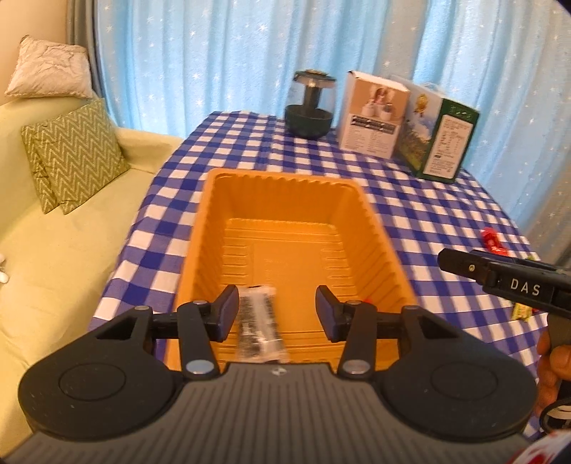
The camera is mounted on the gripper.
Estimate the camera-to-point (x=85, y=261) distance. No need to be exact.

Roughly 26 inches

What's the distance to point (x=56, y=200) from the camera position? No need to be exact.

Roughly 31 inches

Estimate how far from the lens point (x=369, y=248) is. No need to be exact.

Roughly 12 inches

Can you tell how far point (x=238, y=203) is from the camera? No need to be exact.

Roughly 14 inches

